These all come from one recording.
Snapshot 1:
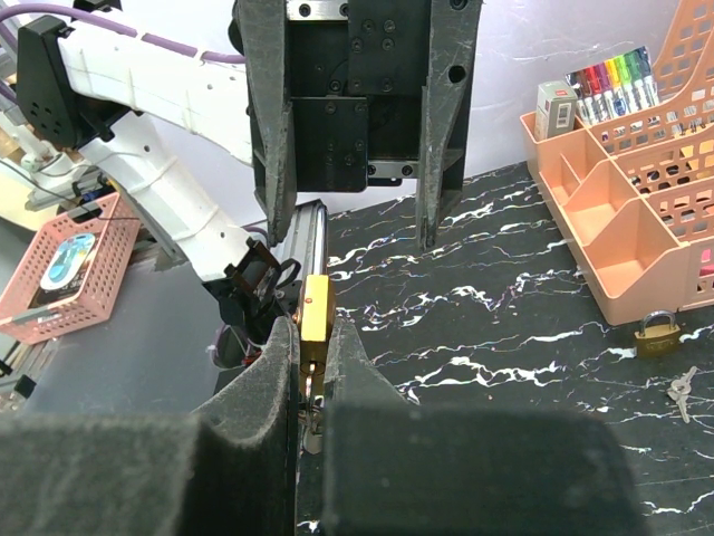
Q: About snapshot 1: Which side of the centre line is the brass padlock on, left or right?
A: Right.
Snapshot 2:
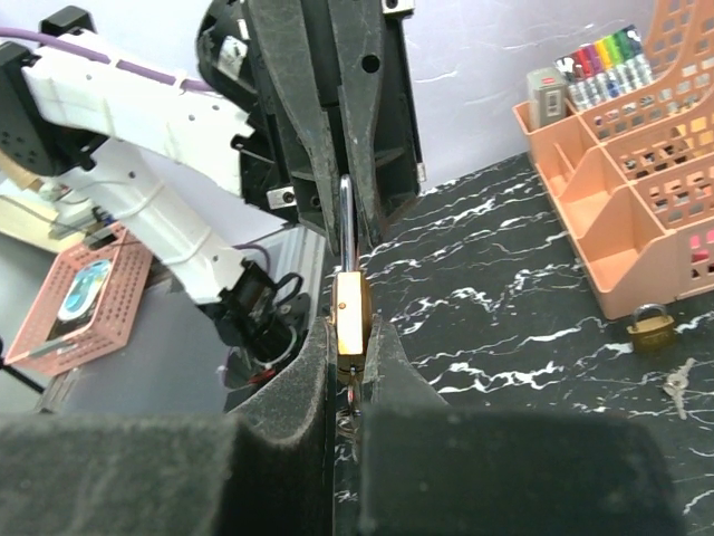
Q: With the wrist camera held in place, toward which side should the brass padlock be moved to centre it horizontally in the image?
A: Left.
